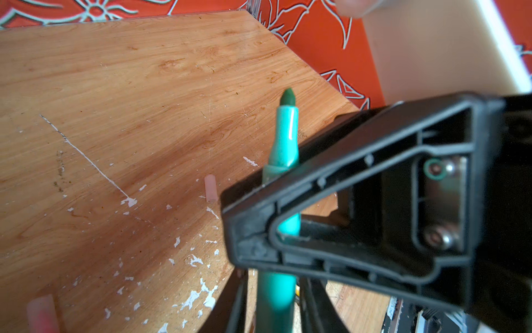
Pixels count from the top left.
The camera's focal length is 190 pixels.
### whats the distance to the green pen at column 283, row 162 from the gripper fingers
approx. 5.7 centimeters

